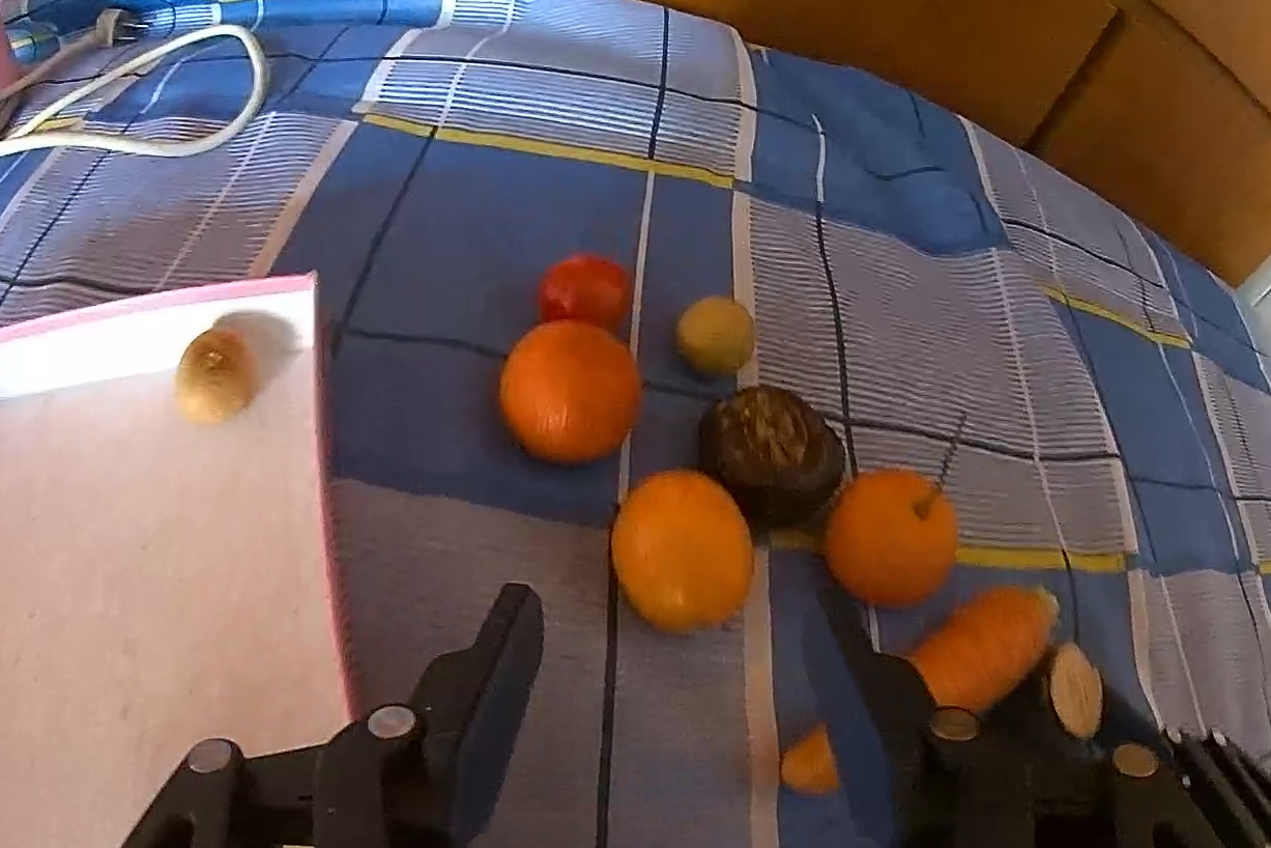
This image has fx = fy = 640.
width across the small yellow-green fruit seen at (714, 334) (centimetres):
2.7
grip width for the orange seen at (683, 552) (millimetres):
34
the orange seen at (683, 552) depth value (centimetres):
14.9
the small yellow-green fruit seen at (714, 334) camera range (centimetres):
20.0
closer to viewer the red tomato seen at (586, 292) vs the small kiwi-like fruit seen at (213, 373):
small kiwi-like fruit
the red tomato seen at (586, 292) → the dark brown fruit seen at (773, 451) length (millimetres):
74
